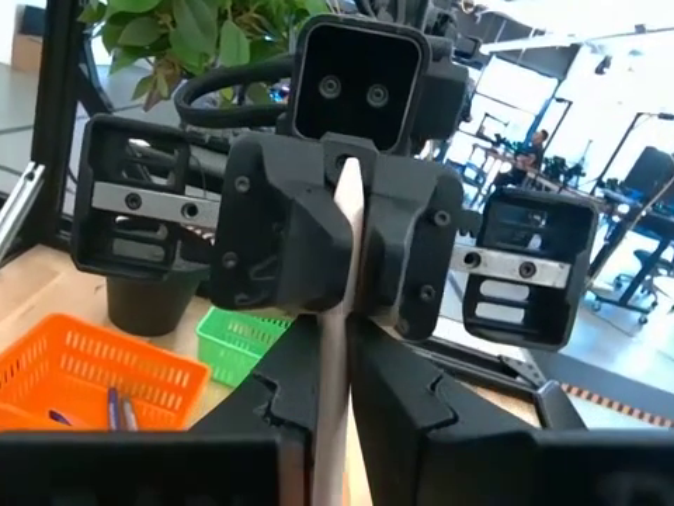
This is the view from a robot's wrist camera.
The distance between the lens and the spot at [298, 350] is 0.084 m.
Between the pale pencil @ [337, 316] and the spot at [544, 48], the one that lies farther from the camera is the spot at [544, 48].
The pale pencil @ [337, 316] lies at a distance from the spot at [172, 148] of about 0.099 m.
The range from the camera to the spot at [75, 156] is 0.546 m.
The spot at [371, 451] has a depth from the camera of 0.086 m.
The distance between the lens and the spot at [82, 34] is 0.476 m.
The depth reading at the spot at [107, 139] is 0.158 m.
